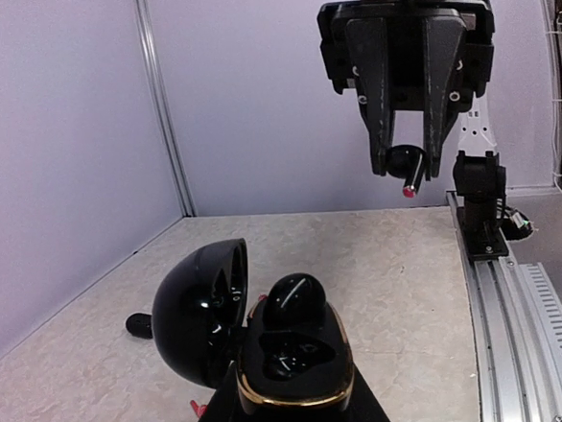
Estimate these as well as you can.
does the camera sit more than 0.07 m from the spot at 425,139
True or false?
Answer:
True.
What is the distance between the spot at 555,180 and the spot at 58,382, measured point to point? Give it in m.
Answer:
Roughly 1.043 m.
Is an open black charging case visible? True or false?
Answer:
True.
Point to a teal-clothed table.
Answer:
Not in frame.
